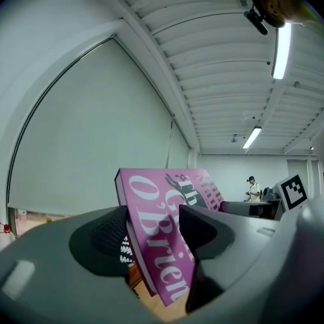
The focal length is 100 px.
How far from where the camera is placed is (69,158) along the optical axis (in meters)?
0.47

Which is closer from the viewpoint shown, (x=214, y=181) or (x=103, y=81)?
(x=103, y=81)

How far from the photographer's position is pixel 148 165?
126.0cm

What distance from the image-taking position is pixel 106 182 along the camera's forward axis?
28.65 inches

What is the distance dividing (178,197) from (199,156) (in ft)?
14.67

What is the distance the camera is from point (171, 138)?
191.6cm

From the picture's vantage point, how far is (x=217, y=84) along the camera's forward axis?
52.29 inches

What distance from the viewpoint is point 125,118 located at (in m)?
0.88

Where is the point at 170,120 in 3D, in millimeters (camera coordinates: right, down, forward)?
(183, -851, 1870)

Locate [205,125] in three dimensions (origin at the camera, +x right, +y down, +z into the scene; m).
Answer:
(1.274, -1.051, 2.581)

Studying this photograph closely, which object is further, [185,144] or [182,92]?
[185,144]

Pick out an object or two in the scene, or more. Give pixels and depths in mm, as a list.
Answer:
- book (161, 243): 82 mm

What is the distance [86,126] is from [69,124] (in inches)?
4.82

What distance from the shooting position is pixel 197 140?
3.21 meters

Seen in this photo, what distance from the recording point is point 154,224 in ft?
0.30

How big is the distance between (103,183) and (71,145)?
15.57 inches

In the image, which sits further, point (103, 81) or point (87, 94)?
point (103, 81)

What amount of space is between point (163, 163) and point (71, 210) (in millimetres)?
1412
